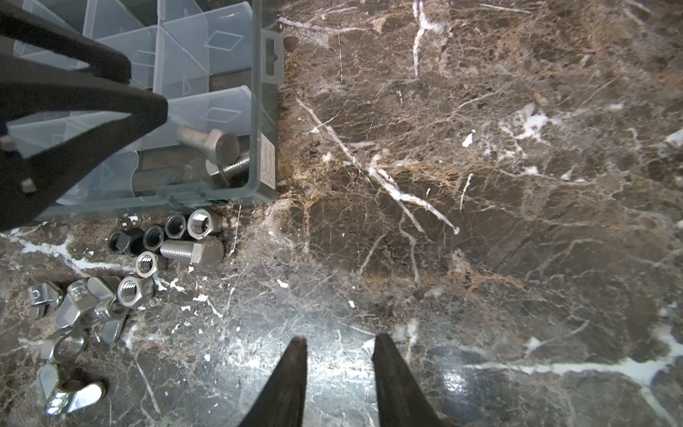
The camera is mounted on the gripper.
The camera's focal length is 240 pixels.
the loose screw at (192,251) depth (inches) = 7.4
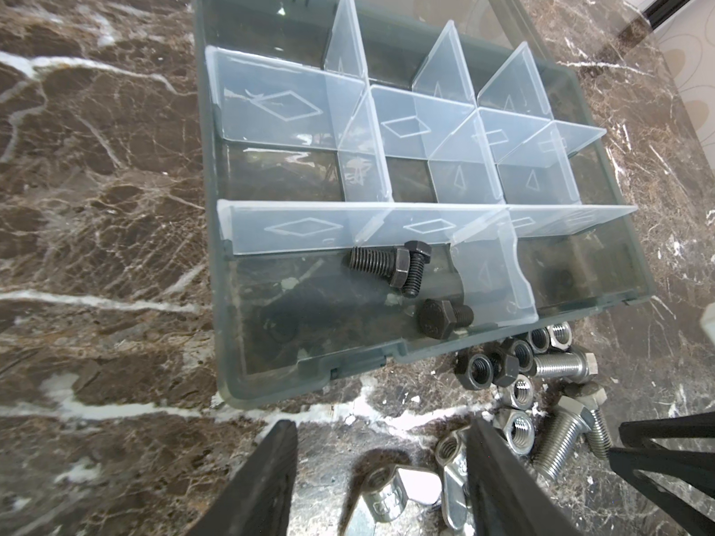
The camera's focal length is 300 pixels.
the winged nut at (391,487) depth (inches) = 5.8
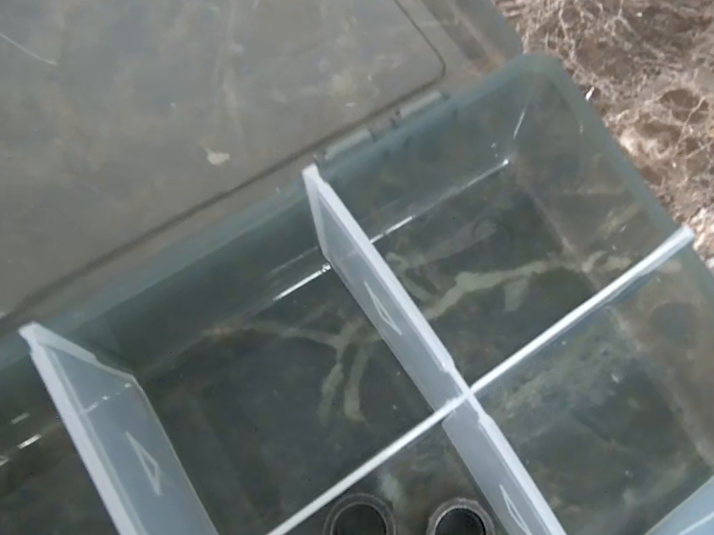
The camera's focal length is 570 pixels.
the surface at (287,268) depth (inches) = 7.7
